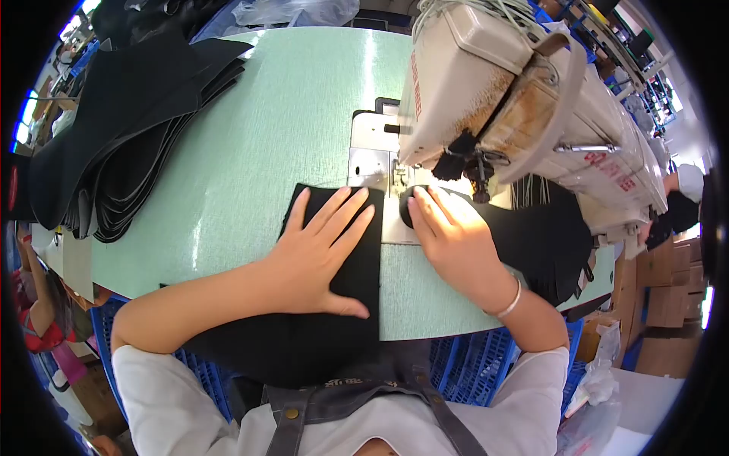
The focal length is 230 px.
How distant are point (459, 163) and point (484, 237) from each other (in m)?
0.11

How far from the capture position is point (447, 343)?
77.3 cm

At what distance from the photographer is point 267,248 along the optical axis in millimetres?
255

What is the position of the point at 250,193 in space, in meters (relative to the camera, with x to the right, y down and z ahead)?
(-0.138, -0.040, 0.263)

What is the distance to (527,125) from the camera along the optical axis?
102mm

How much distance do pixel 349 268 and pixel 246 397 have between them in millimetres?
289

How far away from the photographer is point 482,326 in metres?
0.27

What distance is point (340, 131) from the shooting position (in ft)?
0.95

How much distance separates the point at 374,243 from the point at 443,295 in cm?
11.2

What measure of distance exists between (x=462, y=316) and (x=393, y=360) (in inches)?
7.41

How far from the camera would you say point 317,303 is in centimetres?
22.3

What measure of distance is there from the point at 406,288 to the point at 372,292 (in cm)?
4.2

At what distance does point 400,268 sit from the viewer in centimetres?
27.2

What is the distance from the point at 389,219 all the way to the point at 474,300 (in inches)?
5.28

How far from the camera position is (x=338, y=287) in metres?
0.24

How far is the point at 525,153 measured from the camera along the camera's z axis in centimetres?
12.6

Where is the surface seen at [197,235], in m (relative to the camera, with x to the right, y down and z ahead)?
(-0.213, 0.011, 0.246)

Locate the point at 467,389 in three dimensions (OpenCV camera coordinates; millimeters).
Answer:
(331, 517, 550)
